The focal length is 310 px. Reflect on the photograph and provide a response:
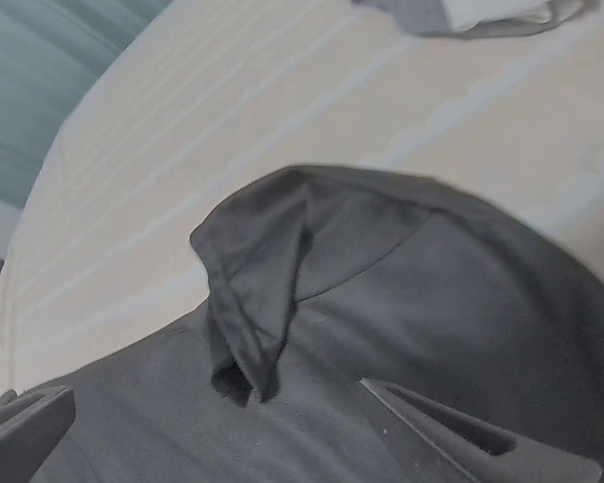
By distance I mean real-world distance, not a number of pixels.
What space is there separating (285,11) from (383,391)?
388mm

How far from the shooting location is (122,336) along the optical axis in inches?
9.21

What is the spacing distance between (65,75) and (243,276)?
1.692m

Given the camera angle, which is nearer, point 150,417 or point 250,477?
point 250,477

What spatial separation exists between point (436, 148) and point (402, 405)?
138 mm

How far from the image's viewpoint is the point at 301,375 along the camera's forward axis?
15.2cm

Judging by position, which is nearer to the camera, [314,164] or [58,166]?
[314,164]

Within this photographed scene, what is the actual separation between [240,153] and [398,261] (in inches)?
6.39

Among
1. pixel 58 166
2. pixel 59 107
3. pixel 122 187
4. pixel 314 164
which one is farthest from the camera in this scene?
pixel 59 107

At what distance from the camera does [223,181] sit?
248 millimetres

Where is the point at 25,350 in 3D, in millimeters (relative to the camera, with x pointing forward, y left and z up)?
(341, 431, -187)

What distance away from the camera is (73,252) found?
14.29 inches

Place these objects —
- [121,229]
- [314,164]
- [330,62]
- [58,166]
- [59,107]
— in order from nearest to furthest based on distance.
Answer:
[314,164] → [330,62] → [121,229] → [58,166] → [59,107]

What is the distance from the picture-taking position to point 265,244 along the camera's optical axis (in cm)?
18.7

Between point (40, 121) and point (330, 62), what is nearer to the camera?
point (330, 62)

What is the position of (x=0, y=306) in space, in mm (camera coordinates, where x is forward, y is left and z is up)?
(516, 745, -179)

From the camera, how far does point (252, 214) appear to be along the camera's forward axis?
0.648ft

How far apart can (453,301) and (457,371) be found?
1.16 inches

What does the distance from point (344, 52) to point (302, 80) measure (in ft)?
0.137

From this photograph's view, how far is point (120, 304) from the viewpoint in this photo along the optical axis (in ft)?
0.834

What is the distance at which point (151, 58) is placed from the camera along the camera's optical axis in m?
0.550

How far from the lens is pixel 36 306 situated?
1.235ft

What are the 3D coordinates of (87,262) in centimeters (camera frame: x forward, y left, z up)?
(32.5, 27.1, -2.8)
